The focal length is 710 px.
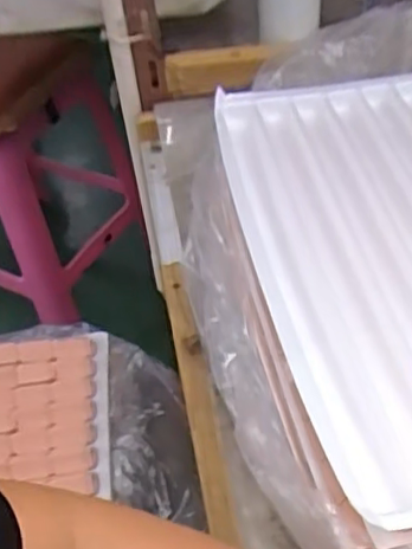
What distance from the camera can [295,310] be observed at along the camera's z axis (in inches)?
30.81

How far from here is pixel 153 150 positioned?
823mm

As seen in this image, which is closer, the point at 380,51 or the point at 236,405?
the point at 236,405

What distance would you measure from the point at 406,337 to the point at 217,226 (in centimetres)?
32.1

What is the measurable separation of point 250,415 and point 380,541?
157 mm

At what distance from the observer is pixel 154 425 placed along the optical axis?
77.1 cm

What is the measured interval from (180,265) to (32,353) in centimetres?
27.9

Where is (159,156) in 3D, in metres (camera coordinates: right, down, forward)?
(-0.047, -0.123, 0.818)

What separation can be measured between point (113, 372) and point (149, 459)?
0.412ft

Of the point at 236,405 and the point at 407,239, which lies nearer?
the point at 236,405

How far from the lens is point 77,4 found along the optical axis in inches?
31.40

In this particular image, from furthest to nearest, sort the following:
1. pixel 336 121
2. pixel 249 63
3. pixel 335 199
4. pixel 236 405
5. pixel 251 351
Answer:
1. pixel 249 63
2. pixel 335 199
3. pixel 336 121
4. pixel 251 351
5. pixel 236 405

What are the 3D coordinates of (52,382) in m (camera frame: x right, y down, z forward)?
(-0.163, 0.119, 0.787)

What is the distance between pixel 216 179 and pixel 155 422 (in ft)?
0.969

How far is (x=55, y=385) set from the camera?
0.785m

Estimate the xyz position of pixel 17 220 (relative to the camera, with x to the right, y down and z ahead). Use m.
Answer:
(-0.341, -0.091, 1.409)

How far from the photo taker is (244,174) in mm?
652

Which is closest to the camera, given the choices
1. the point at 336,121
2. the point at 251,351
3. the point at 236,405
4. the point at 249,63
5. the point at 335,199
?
the point at 236,405

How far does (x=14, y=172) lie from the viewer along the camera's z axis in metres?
1.333

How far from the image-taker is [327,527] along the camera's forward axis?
359mm

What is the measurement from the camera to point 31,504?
1.130 ft

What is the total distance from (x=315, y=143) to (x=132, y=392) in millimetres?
350

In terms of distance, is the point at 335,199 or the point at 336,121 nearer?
the point at 336,121
